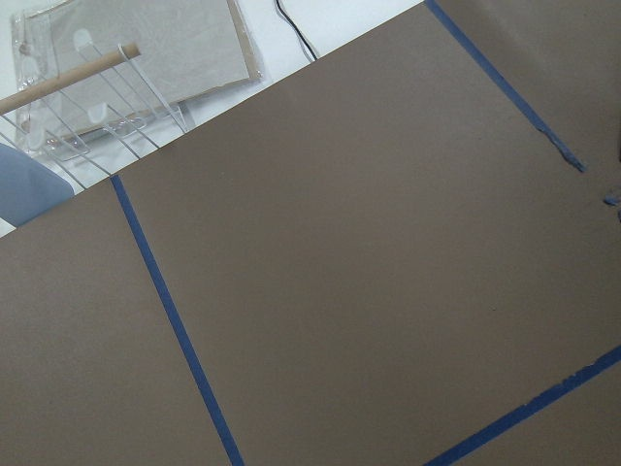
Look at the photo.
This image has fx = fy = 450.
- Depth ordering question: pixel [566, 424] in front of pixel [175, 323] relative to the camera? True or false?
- True
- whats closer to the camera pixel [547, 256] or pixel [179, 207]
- Pixel [547, 256]
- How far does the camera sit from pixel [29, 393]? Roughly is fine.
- About 43 centimeters
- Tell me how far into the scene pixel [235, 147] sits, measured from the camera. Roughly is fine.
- About 49 centimeters
